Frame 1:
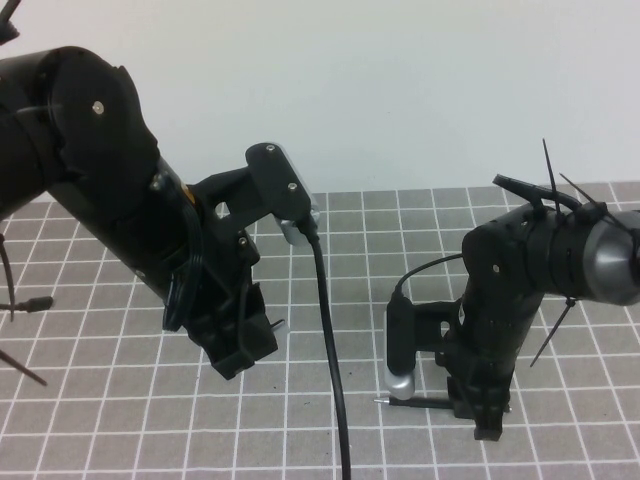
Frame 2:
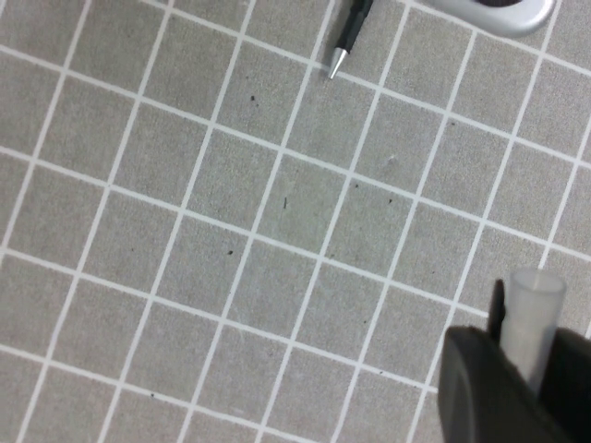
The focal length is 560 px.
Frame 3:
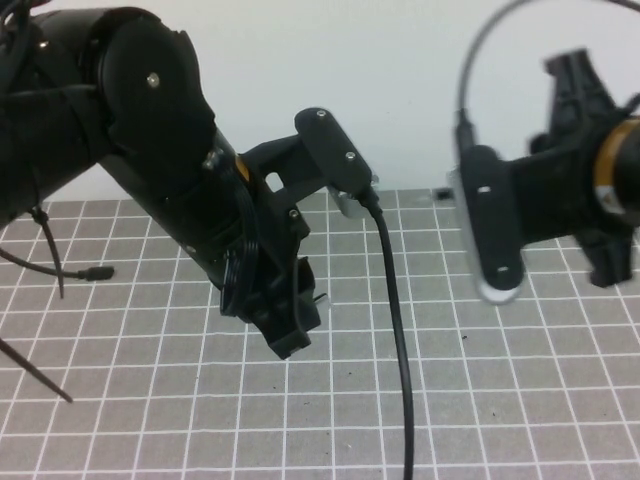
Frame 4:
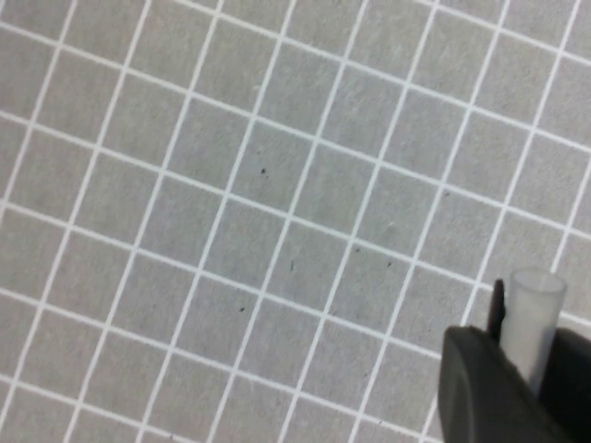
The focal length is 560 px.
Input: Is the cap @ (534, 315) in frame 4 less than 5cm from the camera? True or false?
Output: False
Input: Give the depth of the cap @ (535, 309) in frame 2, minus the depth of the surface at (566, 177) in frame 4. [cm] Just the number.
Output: -22.8
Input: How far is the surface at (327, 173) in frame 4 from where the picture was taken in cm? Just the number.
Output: 31.9
